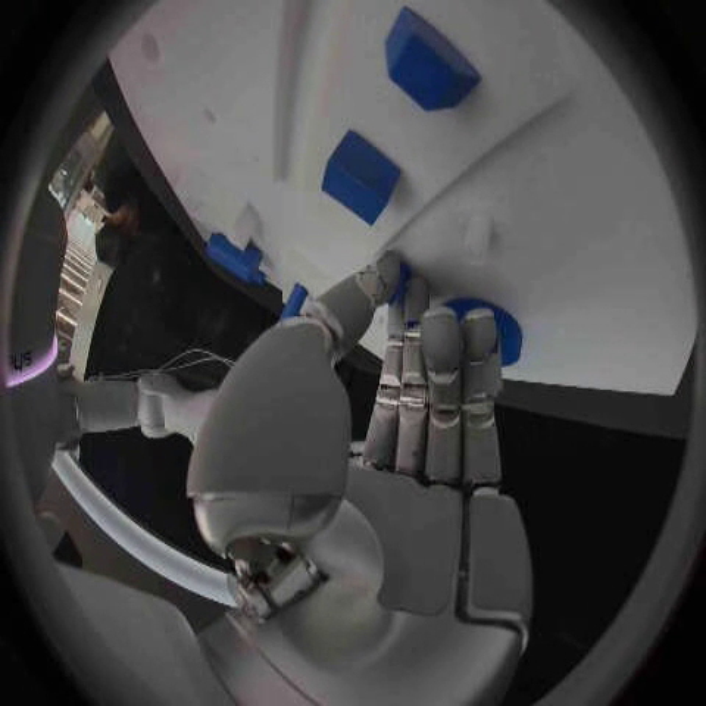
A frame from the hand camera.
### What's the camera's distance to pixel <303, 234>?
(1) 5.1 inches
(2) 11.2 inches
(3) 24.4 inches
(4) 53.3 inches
(1) 5.1 inches

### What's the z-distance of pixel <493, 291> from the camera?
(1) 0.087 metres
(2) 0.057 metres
(1) 0.087 metres

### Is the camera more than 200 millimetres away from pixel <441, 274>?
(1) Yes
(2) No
(2) No

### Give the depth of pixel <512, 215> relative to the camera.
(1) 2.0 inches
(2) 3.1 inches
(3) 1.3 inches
(1) 2.0 inches

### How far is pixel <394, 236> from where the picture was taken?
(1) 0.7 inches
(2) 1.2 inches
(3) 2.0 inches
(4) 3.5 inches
(4) 3.5 inches

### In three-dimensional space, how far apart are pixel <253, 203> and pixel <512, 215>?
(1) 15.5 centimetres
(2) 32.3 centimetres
(1) 15.5 centimetres

